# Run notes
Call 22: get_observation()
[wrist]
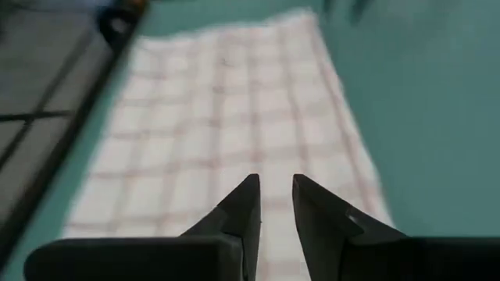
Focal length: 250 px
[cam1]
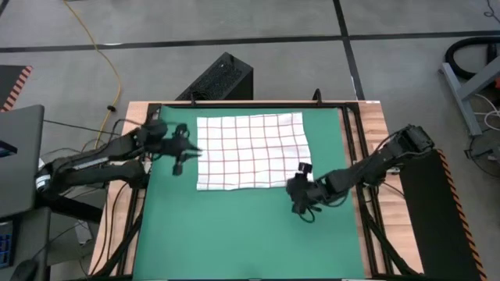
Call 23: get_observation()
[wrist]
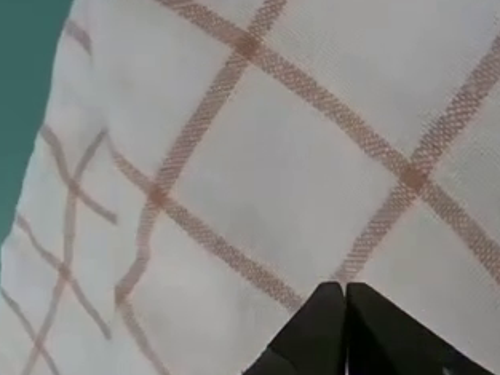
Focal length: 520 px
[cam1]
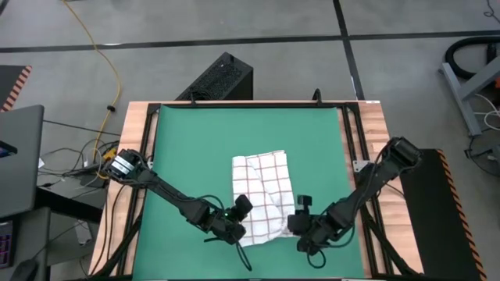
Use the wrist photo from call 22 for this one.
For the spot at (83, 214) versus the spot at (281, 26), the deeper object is the spot at (281, 26).
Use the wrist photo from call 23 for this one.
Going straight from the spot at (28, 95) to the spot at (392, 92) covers 9.9 in.
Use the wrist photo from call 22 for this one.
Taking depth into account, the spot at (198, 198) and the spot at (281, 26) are 15.5 in apart.
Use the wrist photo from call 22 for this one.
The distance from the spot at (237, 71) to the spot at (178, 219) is 10.5 in.
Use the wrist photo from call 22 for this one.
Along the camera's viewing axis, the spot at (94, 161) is 13.4 in out.
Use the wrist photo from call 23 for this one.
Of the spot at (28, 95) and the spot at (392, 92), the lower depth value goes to the spot at (392, 92).
